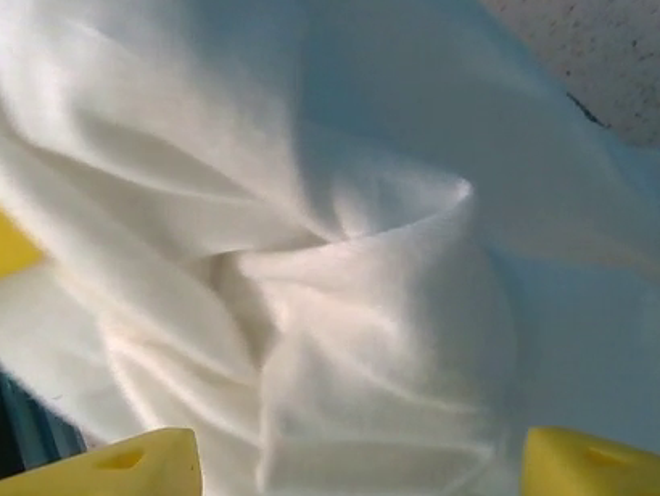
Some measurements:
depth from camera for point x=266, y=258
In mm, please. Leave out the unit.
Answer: 102
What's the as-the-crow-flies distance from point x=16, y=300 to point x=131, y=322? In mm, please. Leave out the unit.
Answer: 27
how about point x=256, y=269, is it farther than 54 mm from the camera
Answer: yes
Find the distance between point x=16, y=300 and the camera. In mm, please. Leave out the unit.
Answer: 119
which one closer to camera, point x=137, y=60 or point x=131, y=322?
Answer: point x=137, y=60
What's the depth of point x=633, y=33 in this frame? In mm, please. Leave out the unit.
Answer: 326
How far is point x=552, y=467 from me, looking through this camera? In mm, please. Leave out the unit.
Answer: 80
